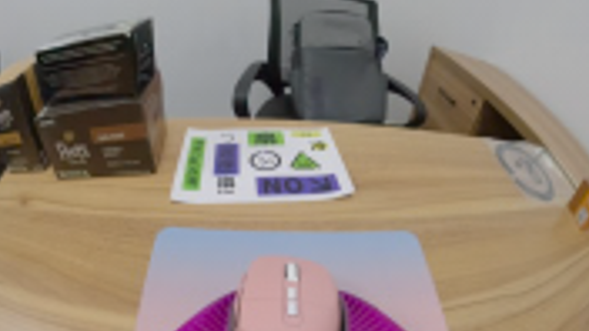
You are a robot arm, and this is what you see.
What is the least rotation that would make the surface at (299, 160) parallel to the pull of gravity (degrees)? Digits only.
89
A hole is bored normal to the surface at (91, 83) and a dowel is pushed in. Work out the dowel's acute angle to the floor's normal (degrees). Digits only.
89
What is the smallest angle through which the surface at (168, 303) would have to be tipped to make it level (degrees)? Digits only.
1
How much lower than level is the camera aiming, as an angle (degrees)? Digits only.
39
